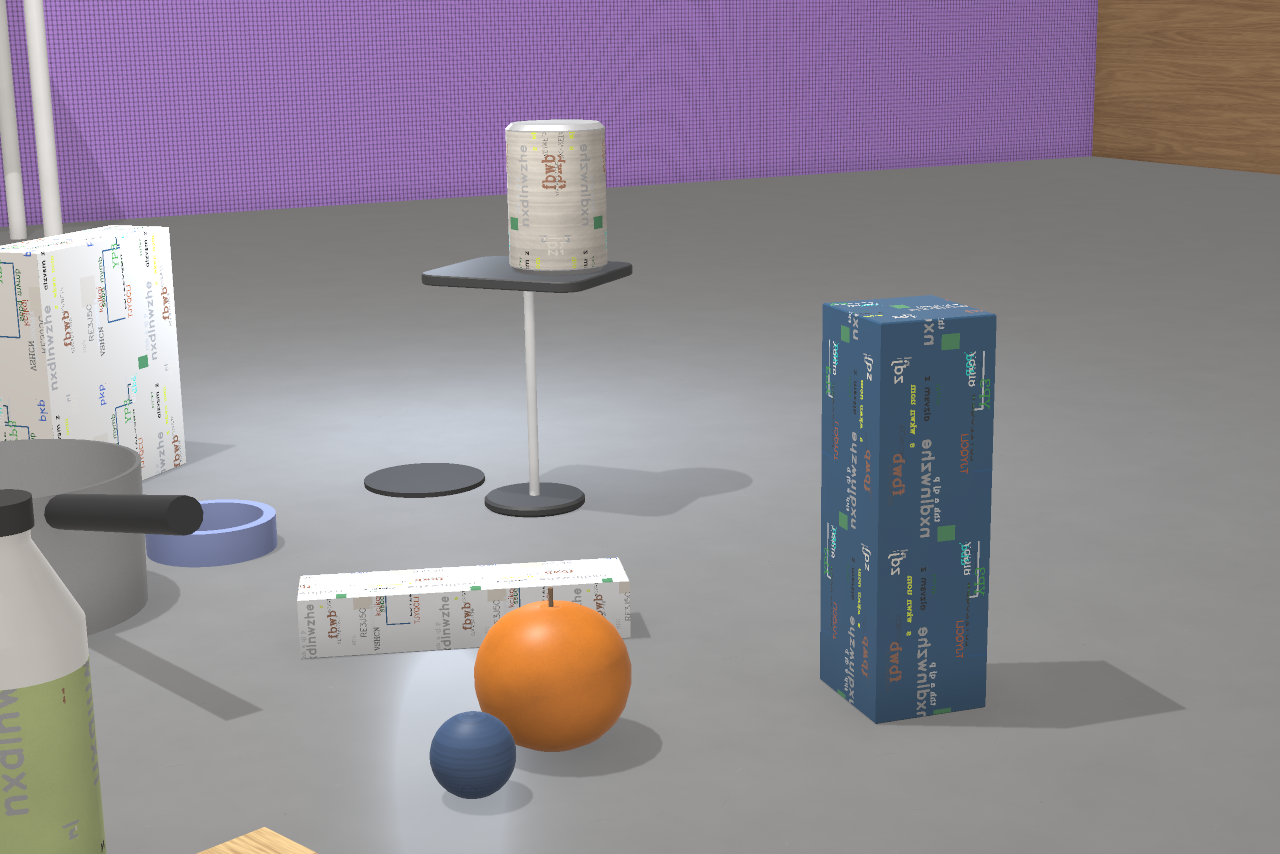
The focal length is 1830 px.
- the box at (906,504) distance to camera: 1.0 m
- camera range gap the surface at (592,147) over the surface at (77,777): 0.6 m
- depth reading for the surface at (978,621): 1.0 m
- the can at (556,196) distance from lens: 1.3 m
